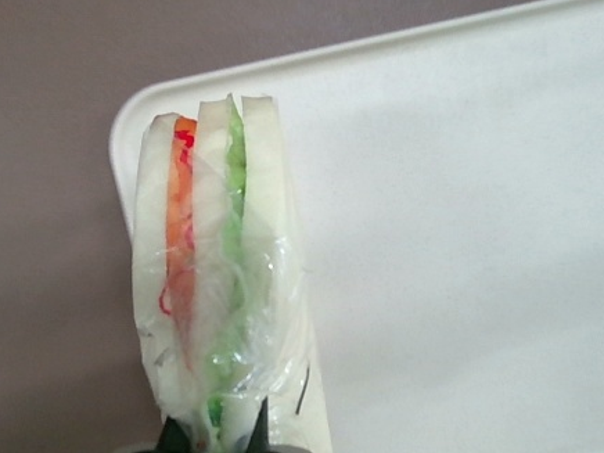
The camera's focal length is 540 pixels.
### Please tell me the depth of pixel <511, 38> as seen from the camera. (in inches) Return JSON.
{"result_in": 11.5}

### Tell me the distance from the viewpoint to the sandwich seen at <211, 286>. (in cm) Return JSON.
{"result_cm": 14.2}

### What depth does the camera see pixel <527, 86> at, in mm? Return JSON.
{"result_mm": 295}

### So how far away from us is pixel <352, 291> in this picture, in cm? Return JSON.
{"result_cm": 30.1}

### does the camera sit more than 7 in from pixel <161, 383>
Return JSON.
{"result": false}

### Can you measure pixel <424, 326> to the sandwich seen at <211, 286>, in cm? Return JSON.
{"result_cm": 19.3}

